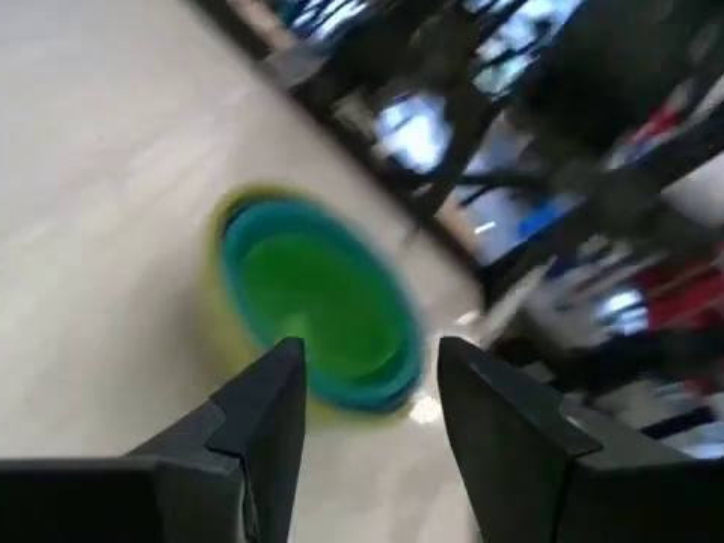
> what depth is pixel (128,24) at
Roughly 45.9cm from the viewpoint.
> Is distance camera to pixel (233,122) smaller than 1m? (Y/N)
Y
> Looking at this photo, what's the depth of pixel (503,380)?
8.2cm.
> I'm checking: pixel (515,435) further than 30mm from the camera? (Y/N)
Y
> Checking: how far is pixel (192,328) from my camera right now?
32.4cm from the camera.
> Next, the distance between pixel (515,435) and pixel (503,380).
That's roughly 1.2cm.
